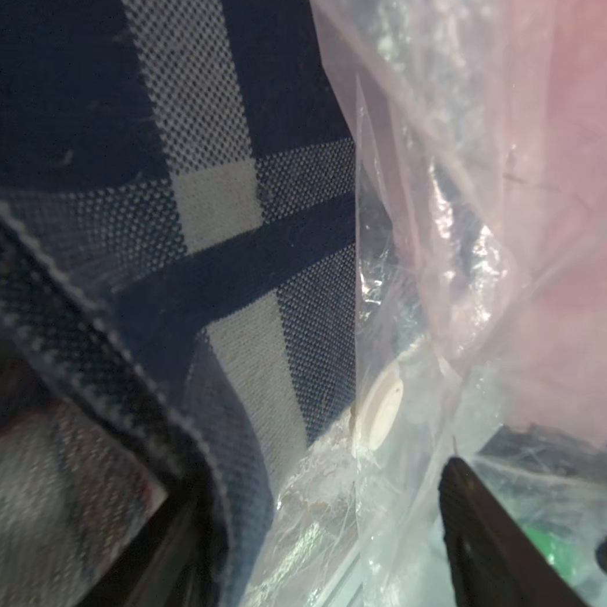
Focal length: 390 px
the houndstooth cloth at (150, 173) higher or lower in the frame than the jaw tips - higher
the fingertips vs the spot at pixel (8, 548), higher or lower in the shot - higher
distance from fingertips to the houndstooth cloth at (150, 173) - 8.6 centimeters
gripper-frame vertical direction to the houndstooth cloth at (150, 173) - up
